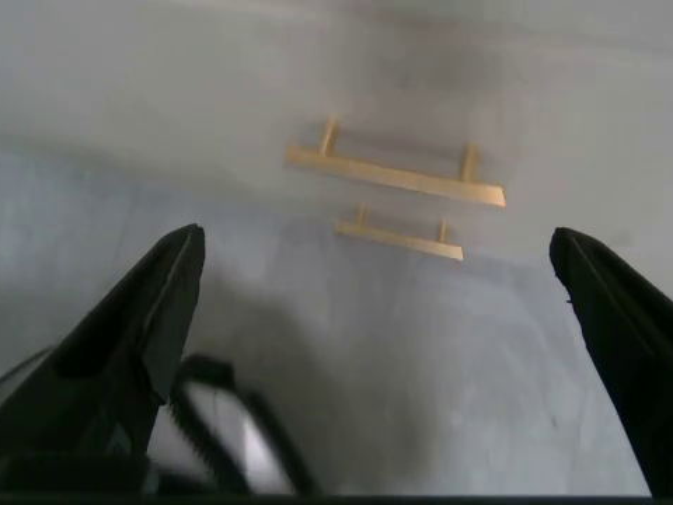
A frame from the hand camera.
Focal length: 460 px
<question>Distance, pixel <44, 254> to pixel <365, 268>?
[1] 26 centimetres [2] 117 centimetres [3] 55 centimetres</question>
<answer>3</answer>
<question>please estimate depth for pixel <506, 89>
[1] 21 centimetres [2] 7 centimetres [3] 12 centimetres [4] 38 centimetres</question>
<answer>1</answer>
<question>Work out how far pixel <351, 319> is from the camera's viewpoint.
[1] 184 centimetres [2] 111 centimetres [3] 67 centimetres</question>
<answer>3</answer>
